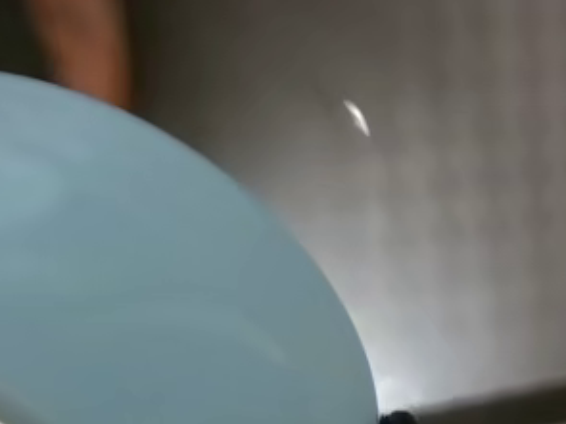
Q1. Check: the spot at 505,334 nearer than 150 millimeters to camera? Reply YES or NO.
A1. NO

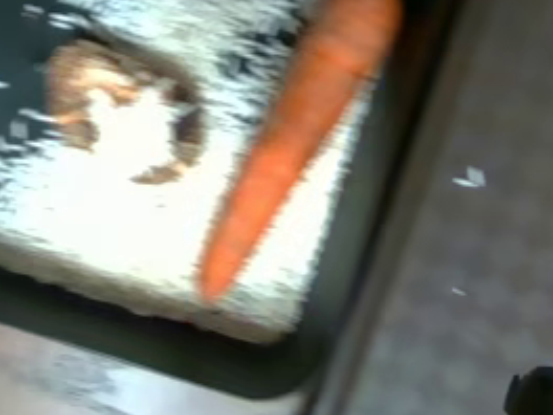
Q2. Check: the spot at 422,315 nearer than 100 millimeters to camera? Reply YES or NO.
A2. NO

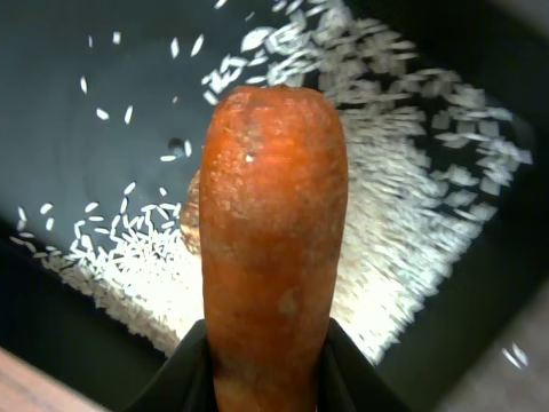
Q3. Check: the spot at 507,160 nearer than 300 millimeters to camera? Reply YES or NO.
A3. YES

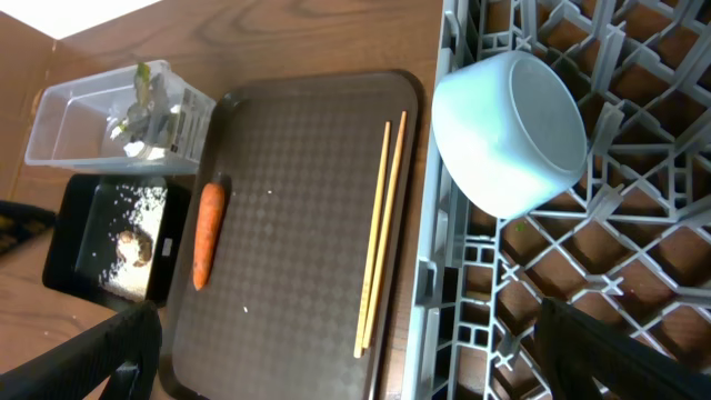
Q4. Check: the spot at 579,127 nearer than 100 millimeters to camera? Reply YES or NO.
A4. NO

